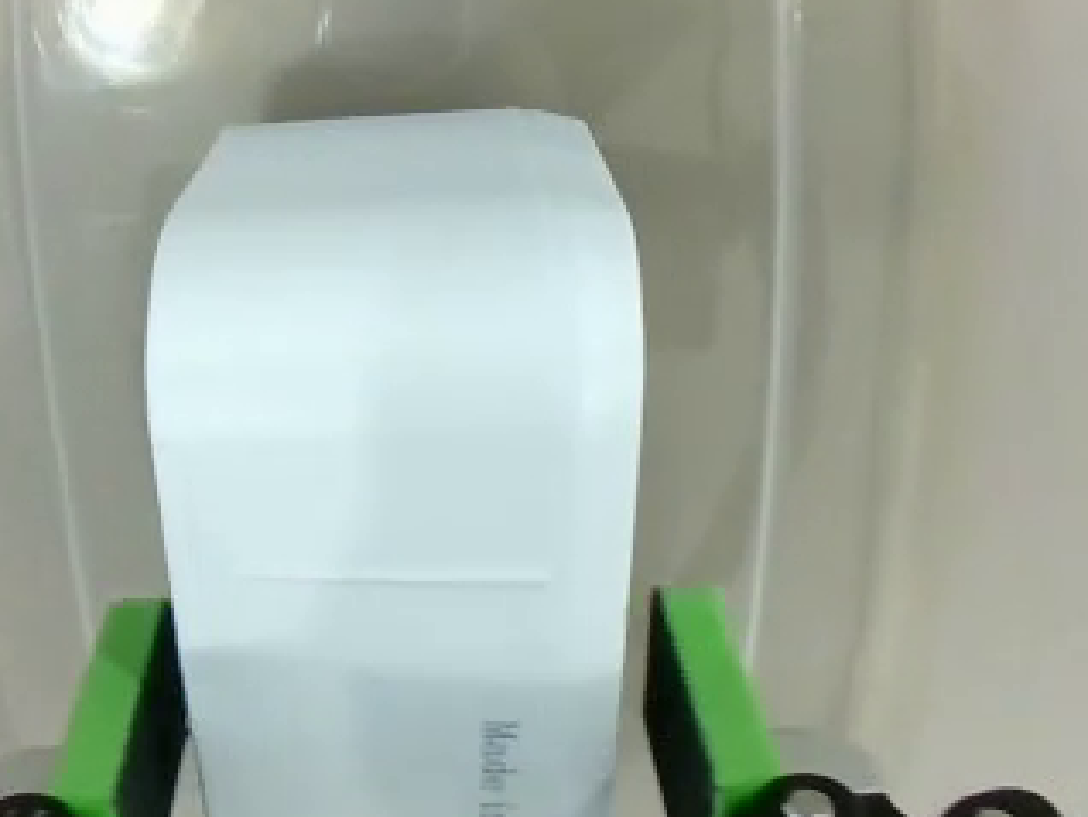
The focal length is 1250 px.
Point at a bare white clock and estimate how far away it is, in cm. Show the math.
Location: (391, 552)
Edges: (171, 598), (629, 578)
Size in pixels = √((629 − 171)² + (598 − 578)²) = 458 px
Actual size ≈ 4.2 cm
Depth = focal length × actual size / size in pixels = 1250 × 4.2 / 458 = 11.5 cm
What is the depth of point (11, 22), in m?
0.175
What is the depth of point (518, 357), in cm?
10.6
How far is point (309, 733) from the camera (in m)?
0.118
